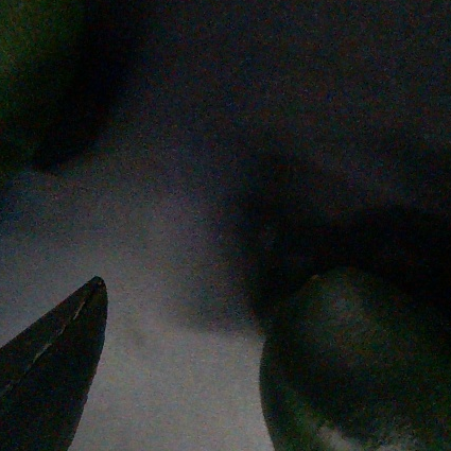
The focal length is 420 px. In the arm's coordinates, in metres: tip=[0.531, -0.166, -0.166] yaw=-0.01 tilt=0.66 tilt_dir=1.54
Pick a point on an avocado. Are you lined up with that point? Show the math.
Avocado: pixel (374, 366)
Where the gripper would land if lowered vertically: (266, 285)
Error right in the picture ≈ 0.019 m
Error up in the picture ≈ -0.014 m
Picture right, in the arm's axes = (cos(yaw), sin(yaw)) = (cos(-0.01), sin(-0.01)) = (1.000, -0.010)
Picture up, in the arm's axes = (-sin(yaw), cos(yaw)) = (0.010, 1.000)
Move = error right × picture right + error up × picture up = 0.019 × (1.000, -0.010) + (-0.014) × (0.010, 1.000) = (0.019, -0.014) m
New position = tip + move = (0.531, -0.166) + (0.019, -0.014) = (0.550, -0.180) m
Length of the move = √(0.019² + (-0.014)²) = 0.024 m
Lined up (within 0.02 m)? 0.024 ≥ 0.02, so no
